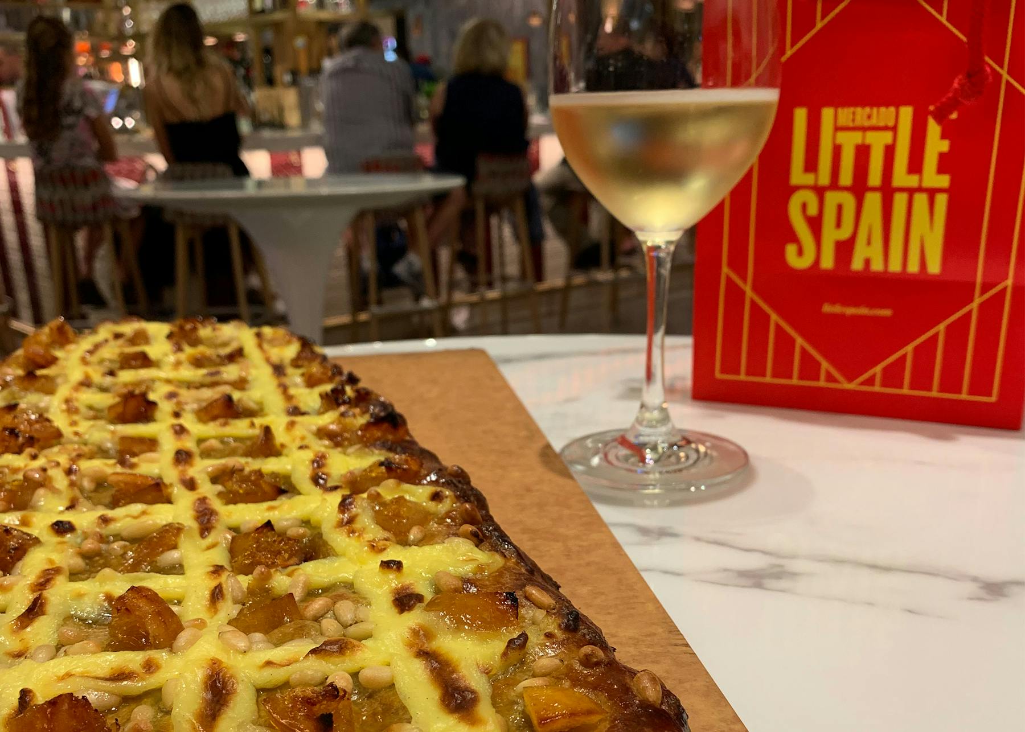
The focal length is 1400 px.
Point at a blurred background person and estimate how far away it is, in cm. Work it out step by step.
Position in the image: (68, 143)
Endpoints: (41, 15), (101, 303)
Span in pixels = √((101 - 41)² + (303 - 15)²) = 294 px
Actual span ≈ 102.1 cm
Distance from the camera = focal length × actual span / span in pixels = 1400 × 102.1 / 294 = 486.2 cm
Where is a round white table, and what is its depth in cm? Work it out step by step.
Position in the image: (296, 222)
Endpoints: (121, 195), (462, 183)
Span in pixels = √((462 - 121)² + (195 - 183)²) = 341 px
Actual span ≈ 86.7 cm
Distance from the camera = focal length × actual span / span in pixels = 1400 × 86.7 / 341 = 356.0 cm
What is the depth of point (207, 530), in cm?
194.3
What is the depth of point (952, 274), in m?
2.149
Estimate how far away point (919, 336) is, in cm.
217.3
